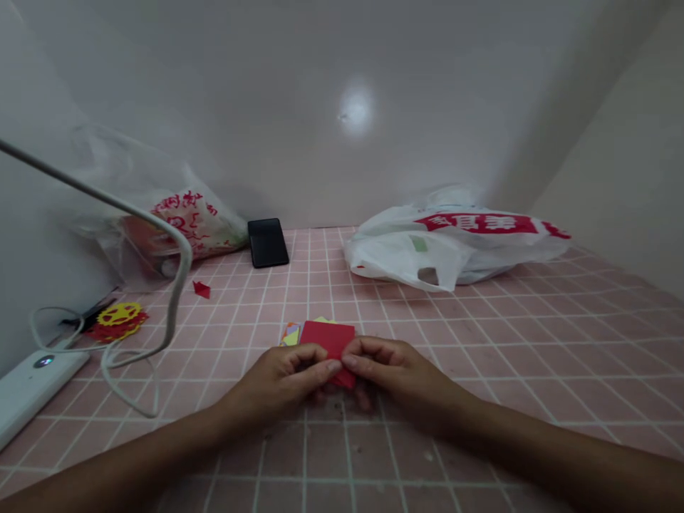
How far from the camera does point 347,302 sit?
0.37m

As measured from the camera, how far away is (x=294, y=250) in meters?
0.51

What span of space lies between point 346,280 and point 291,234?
0.26 m

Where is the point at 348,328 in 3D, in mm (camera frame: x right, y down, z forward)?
(7, 135, 314)

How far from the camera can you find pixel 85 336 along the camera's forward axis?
0.28 metres

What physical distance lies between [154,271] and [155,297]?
0.219 feet

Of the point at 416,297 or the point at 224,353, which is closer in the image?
the point at 224,353

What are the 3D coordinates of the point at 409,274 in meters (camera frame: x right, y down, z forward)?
(0.090, 0.034, 0.323)

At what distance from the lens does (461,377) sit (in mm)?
275

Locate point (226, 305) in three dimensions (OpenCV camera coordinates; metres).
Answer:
(-0.200, 0.113, 0.356)

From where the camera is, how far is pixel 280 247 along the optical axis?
0.47m

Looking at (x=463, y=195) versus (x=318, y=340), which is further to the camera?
(x=463, y=195)

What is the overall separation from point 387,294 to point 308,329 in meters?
0.15

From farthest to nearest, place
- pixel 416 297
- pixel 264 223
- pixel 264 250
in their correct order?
pixel 264 223, pixel 264 250, pixel 416 297

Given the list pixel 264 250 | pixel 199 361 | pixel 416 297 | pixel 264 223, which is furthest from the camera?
pixel 264 223

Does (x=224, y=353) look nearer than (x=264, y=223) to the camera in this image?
Yes

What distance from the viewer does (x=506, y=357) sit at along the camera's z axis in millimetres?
301

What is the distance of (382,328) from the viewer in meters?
0.33

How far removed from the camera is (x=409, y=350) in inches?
9.11

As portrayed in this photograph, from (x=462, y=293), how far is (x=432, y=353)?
6.06 inches

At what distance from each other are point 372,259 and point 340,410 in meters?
0.23

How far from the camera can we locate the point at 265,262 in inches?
17.79

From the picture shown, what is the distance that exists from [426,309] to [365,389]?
18.4 cm
